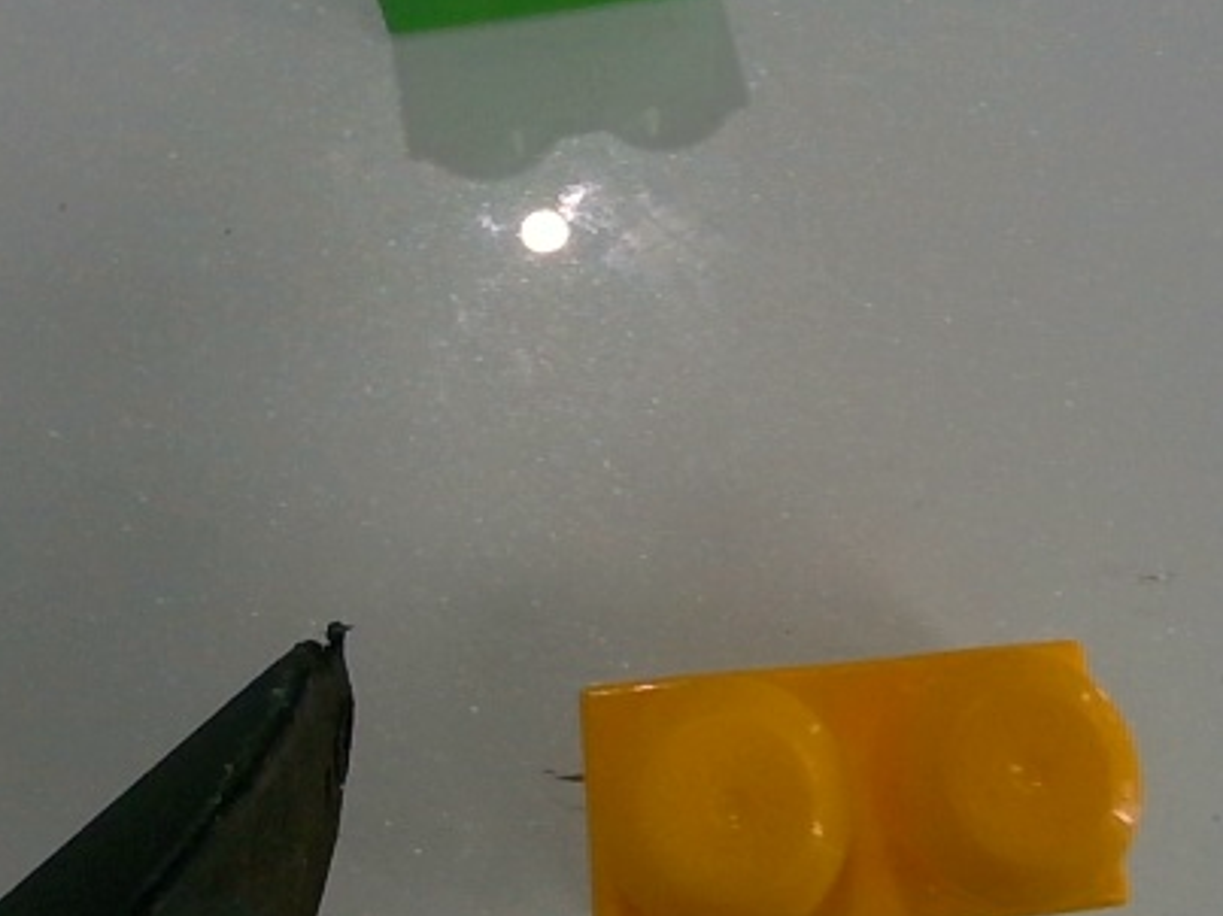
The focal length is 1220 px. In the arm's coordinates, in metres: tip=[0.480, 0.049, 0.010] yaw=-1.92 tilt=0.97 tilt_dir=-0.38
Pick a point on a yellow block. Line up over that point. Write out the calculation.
Yellow block: pixel (860, 799)
Going straight down, the gripper lands at: (765, 689)
Offset right in the image: about 0.012 m
Offset up in the image: about -0.009 m
Image right, in the arm's axes = (cos(yaw), sin(yaw)) = (cos(-1.92), sin(-1.92)) = (-0.342, -0.940)
Image up, in the arm's axes = (-sin(yaw), cos(yaw)) = (0.940, -0.342)
Move = offset right * image right + offset up * image up = 0.012 * (-0.342, -0.940) + (-0.009) * (0.940, -0.342) = (-0.013, -0.008) m
Goal = tip + move = (0.480, 0.049) + (-0.013, -0.008) = (0.467, 0.041) m
Distance to move = sqrt((-0.013)^2 + (-0.008)^2) = 0.015 m
Lined up before moving (within 0.02 m)? 0.015 < 0.02, so yes
